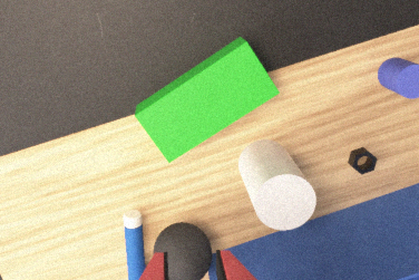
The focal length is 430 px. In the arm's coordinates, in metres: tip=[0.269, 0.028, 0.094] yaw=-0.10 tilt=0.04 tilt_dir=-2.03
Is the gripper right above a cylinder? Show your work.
Cylinder: pixel (275, 185)
Where the gripper would land: (180, 143)
Gap right in the picture ≈ 0.056 m
Gap up in the picture ≈ -0.016 m
Picture right, in the arm's axes = (cos(yaw), sin(yaw)) = (cos(-0.10), sin(-0.10)) = (0.995, -0.100)
Picture up, in the arm's axes = (-sin(yaw), cos(yaw)) = (0.100, 0.995)
Move = gap right · picture right + gap up · picture up = 0.056 · (0.995, -0.100) + (-0.016) · (0.100, 0.995) = (0.054, -0.022) m
Target = tip + move = (0.269, 0.028) + (0.054, -0.022) = (0.323, 0.006) m
Length of the move = √(0.054² + (-0.022)²) = 0.058 m
Lined up (within 0.02 m)? 0.058 ≥ 0.02, so no
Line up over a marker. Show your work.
Marker: pixel (134, 246)
Where the gripper would land: (180, 143)
Gap right in the picture ≈ -0.036 m
Gap up in the picture ≈ -0.086 m
Picture right, in the arm's axes = (cos(yaw), sin(yaw)) = (cos(-0.10), sin(-0.10)) = (0.995, -0.100)
Picture up, in the arm's axes = (-sin(yaw), cos(yaw)) = (0.100, 0.995)
Move = gap right · picture right + gap up · picture up = -0.036 · (0.995, -0.100) + (-0.086) · (0.100, 0.995) = (-0.044, -0.082) m
Target = tip + move = (0.269, 0.028) + (-0.044, -0.082) = (0.225, -0.054) m
Length of the move = √((-0.044)² + (-0.082)²) = 0.093 m
Lined up to begin with (within 0.02 m)? 0.093 ≥ 0.02, so no
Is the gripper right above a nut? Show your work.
Nut: pixel (366, 165)
Where the gripper would land: (180, 143)
Gap right in the picture ≈ 0.136 m
Gap up in the picture ≈ -0.031 m
Picture right, in the arm's axes = (cos(yaw), sin(yaw)) = (cos(-0.10), sin(-0.10)) = (0.995, -0.100)
Picture up, in the arm's axes = (-sin(yaw), cos(yaw)) = (0.100, 0.995)
Move = gap right · picture right + gap up · picture up = 0.136 · (0.995, -0.100) + (-0.031) · (0.100, 0.995) = (0.132, -0.044) m
Target = tip + move = (0.269, 0.028) + (0.132, -0.044) = (0.401, -0.016) m
Length of the move = √(0.132² + (-0.044)²) = 0.139 m
Lined up (within 0.02 m)? 0.139 ≥ 0.02, so no
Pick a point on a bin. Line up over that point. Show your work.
Bin: pixel (375, 260)
Where the gripper would land: (180, 143)
Gap right in the picture ≈ 0.120 m
Gap up in the picture ≈ -0.069 m
Picture right, in the arm's axes = (cos(yaw), sin(yaw)) = (cos(-0.10), sin(-0.10)) = (0.995, -0.100)
Picture up, in the arm's axes = (-sin(yaw), cos(yaw)) = (0.100, 0.995)
Move = gap right · picture right + gap up · picture up = 0.120 · (0.995, -0.100) + (-0.069) · (0.100, 0.995) = (0.112, -0.081) m
Target = tip + move = (0.269, 0.028) + (0.112, -0.081) = (0.381, -0.053) m
Length of the move = √(0.112² + (-0.081)²) = 0.138 m
Lined up to begin with (within 0.02 m)? 0.138 ≥ 0.02, so no
